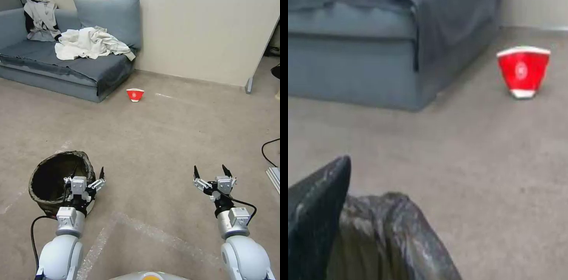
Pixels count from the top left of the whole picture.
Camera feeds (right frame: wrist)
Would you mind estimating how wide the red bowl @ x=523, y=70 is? 12.7 cm, roughly.
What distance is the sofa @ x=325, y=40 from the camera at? 108.4 cm.
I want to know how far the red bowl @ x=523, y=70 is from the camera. 103.8 cm from the camera.
